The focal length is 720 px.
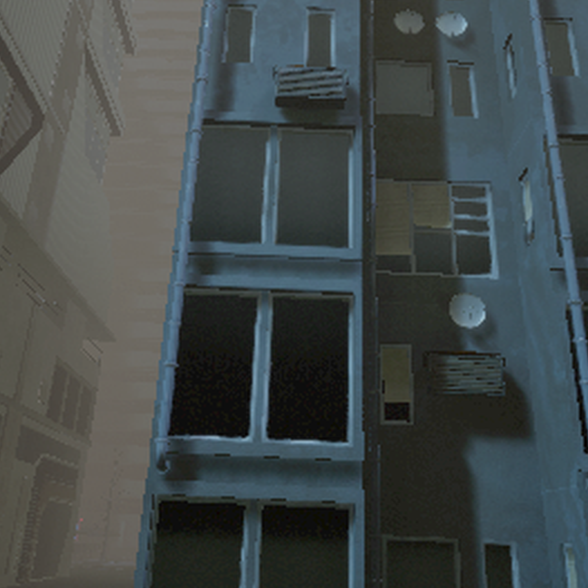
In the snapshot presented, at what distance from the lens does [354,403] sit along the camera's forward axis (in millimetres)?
10788

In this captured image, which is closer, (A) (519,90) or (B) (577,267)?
(B) (577,267)

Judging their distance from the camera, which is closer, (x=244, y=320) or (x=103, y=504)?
(x=244, y=320)

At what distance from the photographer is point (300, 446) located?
34.5ft

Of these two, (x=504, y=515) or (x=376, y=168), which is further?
(x=376, y=168)

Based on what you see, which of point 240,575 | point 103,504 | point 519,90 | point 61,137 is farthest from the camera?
point 103,504

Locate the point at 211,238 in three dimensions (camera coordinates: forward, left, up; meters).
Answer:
(11.67, 1.36, 0.97)

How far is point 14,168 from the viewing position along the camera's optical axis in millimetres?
25906

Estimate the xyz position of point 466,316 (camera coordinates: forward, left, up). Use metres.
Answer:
(12.75, -3.01, -0.31)

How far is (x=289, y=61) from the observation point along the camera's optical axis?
12593 millimetres

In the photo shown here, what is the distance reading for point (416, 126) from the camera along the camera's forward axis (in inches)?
549

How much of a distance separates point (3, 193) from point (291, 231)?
17096mm

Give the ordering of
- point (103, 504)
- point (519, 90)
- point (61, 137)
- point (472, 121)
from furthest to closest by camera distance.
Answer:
1. point (103, 504)
2. point (61, 137)
3. point (472, 121)
4. point (519, 90)

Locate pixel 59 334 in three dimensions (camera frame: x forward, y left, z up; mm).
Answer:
(32624, 10576, -1603)

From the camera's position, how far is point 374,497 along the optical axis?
11379mm

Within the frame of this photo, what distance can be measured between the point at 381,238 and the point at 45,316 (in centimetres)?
2121

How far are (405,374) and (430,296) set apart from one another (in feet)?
4.80

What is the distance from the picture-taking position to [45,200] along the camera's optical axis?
2954cm

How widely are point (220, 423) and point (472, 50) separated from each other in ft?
30.5

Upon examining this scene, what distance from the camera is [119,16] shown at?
40067 mm

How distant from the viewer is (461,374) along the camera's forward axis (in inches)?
478

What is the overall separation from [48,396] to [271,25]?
77.2 feet

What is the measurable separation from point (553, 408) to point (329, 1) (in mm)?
8173
